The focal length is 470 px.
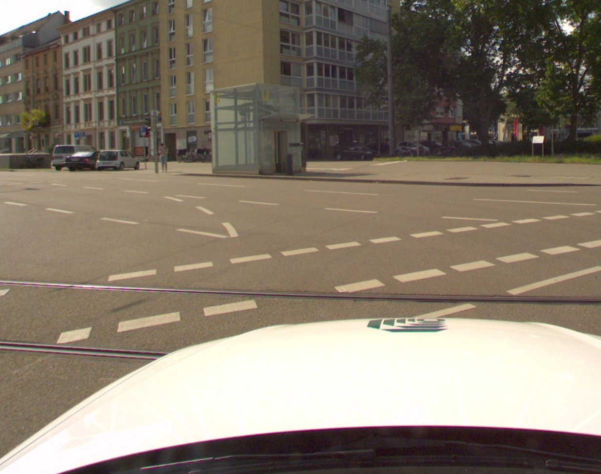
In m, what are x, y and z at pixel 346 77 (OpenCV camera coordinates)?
(4.30, -14.81, 43.69)

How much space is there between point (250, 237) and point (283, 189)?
840 cm

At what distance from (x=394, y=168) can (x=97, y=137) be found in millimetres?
46767

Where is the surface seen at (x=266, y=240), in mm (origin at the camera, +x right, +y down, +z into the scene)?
(-467, 23, 7916)

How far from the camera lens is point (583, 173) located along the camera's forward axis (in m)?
17.4

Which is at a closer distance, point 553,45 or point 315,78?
point 553,45

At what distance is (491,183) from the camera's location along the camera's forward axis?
50.6ft

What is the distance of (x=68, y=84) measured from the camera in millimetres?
65757

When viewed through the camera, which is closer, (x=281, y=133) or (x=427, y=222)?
(x=427, y=222)

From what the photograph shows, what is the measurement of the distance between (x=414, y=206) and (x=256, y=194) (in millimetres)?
5970

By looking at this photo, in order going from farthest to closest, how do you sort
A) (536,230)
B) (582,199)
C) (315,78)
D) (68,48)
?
1. (68,48)
2. (315,78)
3. (582,199)
4. (536,230)

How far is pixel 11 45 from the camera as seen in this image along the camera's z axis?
8091 centimetres

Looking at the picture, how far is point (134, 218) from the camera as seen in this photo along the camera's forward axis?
11555mm

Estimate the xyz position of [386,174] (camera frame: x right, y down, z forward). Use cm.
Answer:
(393, -273, 2112)

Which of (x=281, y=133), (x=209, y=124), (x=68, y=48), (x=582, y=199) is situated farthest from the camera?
(x=68, y=48)

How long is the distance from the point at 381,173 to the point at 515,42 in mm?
20464

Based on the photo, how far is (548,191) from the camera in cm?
1209

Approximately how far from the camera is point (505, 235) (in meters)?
6.87

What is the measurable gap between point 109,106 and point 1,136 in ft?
115

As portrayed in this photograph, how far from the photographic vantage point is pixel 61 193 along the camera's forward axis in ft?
62.6

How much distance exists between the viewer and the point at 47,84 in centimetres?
7032

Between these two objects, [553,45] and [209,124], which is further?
[209,124]

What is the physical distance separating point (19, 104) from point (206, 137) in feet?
147
